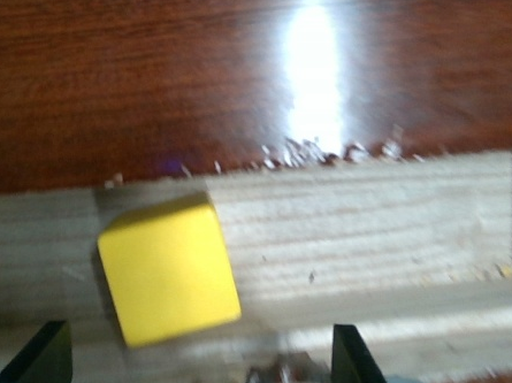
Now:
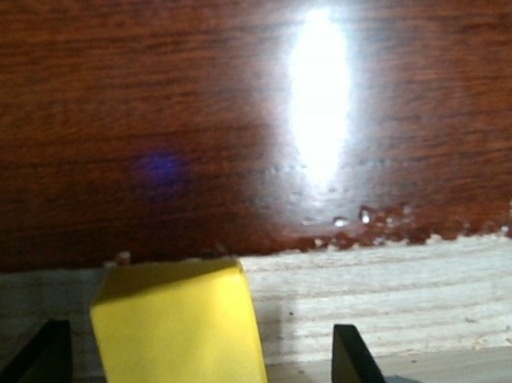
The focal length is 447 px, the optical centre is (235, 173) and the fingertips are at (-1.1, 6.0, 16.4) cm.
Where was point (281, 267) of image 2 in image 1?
[254, 218]
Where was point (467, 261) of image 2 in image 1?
[411, 211]
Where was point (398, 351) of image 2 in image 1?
[357, 288]
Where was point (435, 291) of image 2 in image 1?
[385, 237]
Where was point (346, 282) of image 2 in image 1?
[309, 230]
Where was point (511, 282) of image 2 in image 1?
[449, 227]
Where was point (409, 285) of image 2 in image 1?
[362, 232]
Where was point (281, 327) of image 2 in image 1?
[256, 269]
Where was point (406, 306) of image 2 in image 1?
[361, 250]
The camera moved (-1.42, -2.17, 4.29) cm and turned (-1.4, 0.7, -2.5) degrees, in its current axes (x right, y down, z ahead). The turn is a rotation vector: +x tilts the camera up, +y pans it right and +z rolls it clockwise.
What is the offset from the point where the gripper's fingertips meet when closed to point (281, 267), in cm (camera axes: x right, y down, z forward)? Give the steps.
Match in image 1: (254, 218)
Lens distortion: small
Without the rotation = (254, 218) rotated by (1.4, -0.7, 2.5) degrees = (247, 208)
Disparity in y = 208 - 267 = -59 px
Pixels from centre = 208 - 173 = 35 px
Depth = (focal length * move down - pixels from centre * move ahead) / disparity = (447 * (-2.17) - 35 * 4.29) / (-59) = (-969.99 - 150.15) / (-59) = -1120.14 / (-59) = 19.0 cm
Right of the camera = (x - centre x) * depth / focal length = (281 - 235) * 19.0 / 447 = 2.0 cm
Down from the camera = (y - centre y) * depth / focal length = (267 - 173) * 19.0 / 447 = 4.0 cm
From the fingertips = (right, down, depth) - fingertips = (2.0, 4.0, 19.0) - (-1.1, 6.0, 16.4) = (3.1, -2.0, 2.6) cm
Between the fingers? no
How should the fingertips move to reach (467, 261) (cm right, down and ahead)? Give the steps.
Match in image 1: (411, 211)
Lens distortion: small
Without the rotation = (411, 211) rotated by (1.4, -0.7, 2.5) degrees = (403, 207)
Disparity in x = 403 - 467 = -64 px
Pixels from centre = 403 - 235 = 168 px
Depth = (focal length * move right - pixels from centre * move ahead) / disparity = (447 * (-1.42) - 168 * 4.29) / (-64) = (-634.74 - 720.72) / (-64) = -1355.46 / (-64) = 21.2 cm
Right of the camera = (x - centre x) * depth / focal length = (467 - 235) * 21.2 / 447 = 11.0 cm
Down from the camera = (y - centre y) * depth / focal length = (261 - 173) * 21.2 / 447 = 4.2 cm
From the fingertips = (right, down, depth) - fingertips = (11.0, 4.2, 21.2) - (-1.1, 6.0, 16.4) = (12.1, -1.8, 4.8) cm
Between the fingers? no
